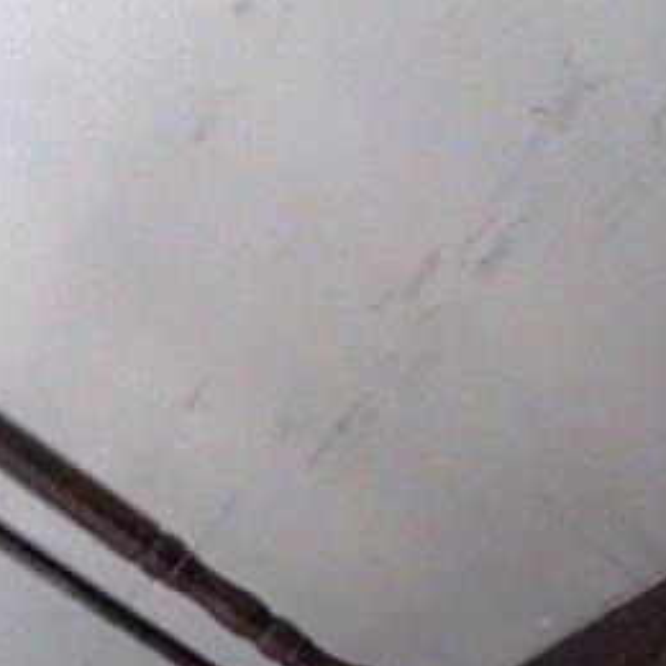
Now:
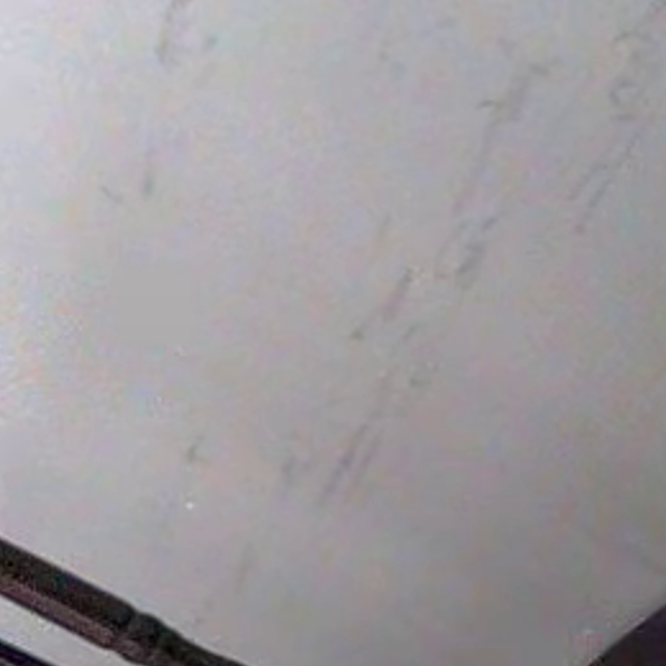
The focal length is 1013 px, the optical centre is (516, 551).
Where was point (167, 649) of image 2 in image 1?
[186, 570]
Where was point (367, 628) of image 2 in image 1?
[334, 590]
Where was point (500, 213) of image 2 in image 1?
[533, 213]
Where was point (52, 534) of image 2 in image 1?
hidden
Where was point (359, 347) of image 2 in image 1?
[376, 318]
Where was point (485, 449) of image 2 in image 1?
[479, 432]
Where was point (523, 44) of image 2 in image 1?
[582, 61]
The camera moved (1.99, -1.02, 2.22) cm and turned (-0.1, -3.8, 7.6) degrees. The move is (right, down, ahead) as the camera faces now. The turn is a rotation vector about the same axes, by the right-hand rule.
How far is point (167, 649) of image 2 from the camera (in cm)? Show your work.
Match in image 1: (186, 570)
Lens distortion: small
Corrected for the turn = (186, 570) rotated by (0.1, 3.8, -7.6) degrees = (264, 606)
Shift in x = 264 - 167 = 97 px
Pixels from centre = 264 - 516 = -252 px
Depth = (focal length * move right - pixels from centre * move ahead) / shift = (1013 * 1.99 - (-252) * 2.22) / 97 = (2015.87 - (-559.44)) / 97 = 2575.31 / 97 = 26.5 cm
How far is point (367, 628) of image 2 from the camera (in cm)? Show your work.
Match in image 1: (334, 590)
Lens distortion: small
Corrected for the turn = (334, 590) rotated by (0.1, 3.8, -7.6) degrees = (409, 607)
Shift in x = 409 - 367 = 42 px
Pixels from centre = 409 - 516 = -107 px
Depth = (focal length * move right - pixels from centre * move ahead) / shift = (1013 * 1.99 - (-107) * 2.22) / 42 = (2015.87 - (-237.54)) / 42 = 2253.41 / 42 = 53.7 cm
